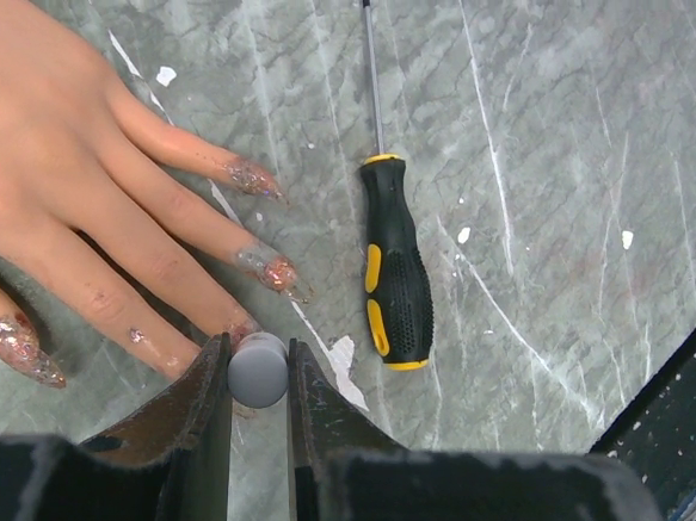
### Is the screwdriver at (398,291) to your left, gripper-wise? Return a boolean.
False

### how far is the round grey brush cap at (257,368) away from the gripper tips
2.4 cm

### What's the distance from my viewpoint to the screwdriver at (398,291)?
19.5 cm

